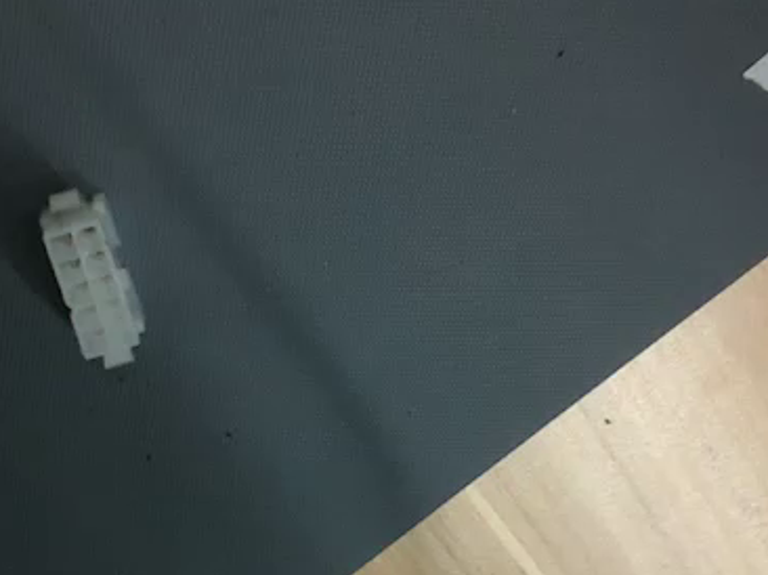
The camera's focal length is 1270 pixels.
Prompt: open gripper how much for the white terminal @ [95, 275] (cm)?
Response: About 1.1 centimetres.

